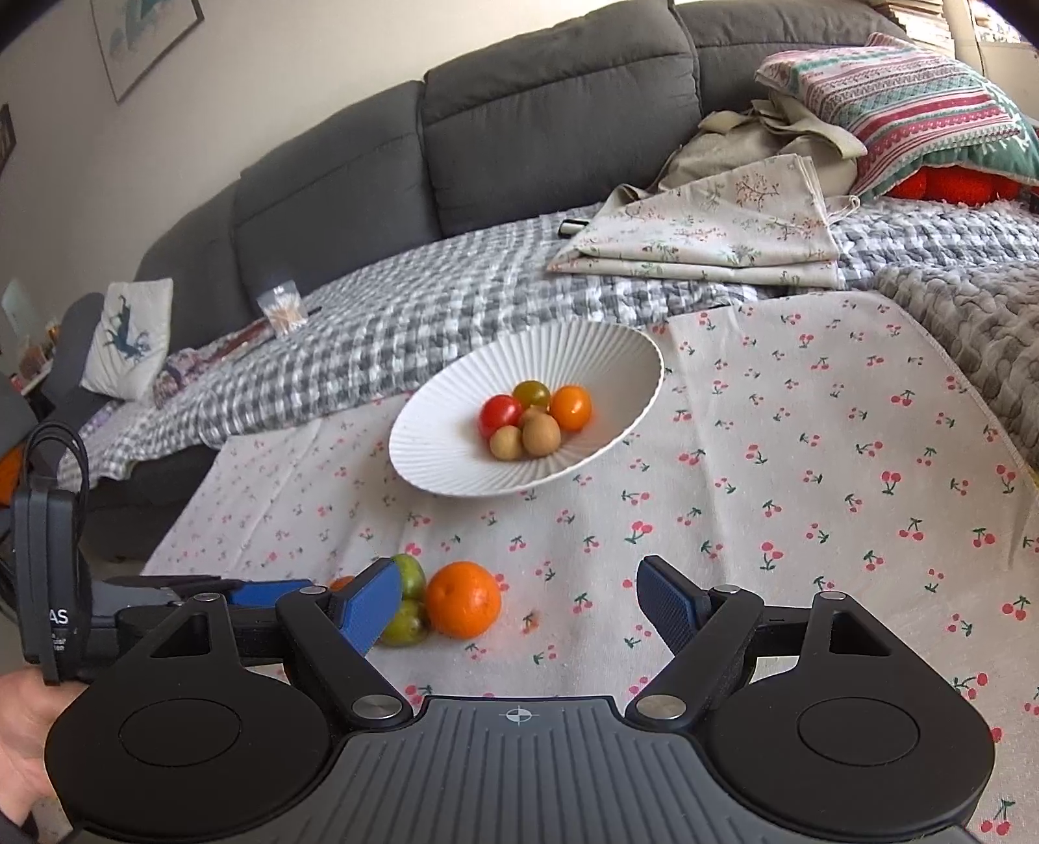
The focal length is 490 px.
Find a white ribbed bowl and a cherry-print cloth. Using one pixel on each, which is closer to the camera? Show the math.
White ribbed bowl: pixel (438, 452), depth ~ 36.8 cm
Cherry-print cloth: pixel (813, 446), depth ~ 26.4 cm
Depths: 26.4 < 36.8
Closer: cherry-print cloth
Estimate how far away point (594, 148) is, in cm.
75.7
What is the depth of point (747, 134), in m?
0.54
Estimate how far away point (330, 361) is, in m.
0.55
